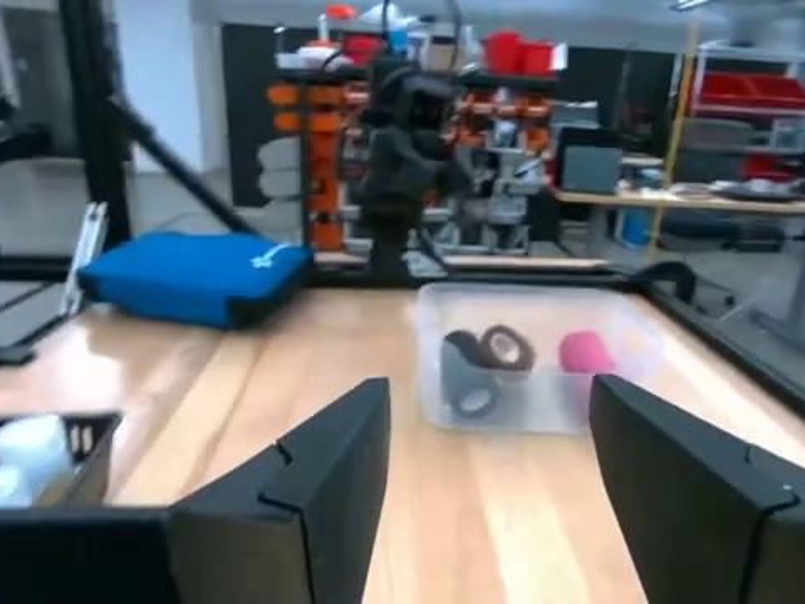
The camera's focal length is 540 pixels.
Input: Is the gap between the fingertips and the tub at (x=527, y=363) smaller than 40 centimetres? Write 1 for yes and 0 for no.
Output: 1
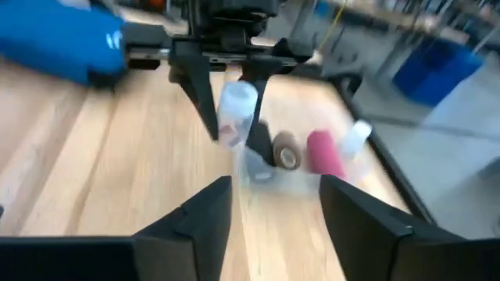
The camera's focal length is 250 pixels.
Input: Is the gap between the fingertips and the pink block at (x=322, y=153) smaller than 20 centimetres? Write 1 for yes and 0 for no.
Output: 0
